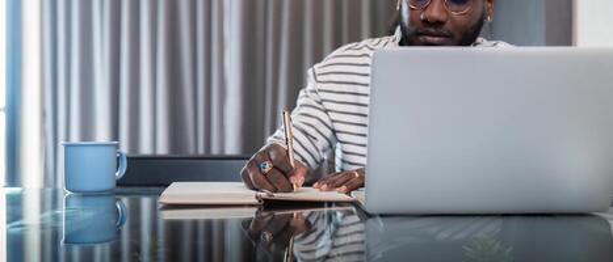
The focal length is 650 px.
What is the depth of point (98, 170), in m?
1.076
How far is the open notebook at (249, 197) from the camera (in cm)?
94.8
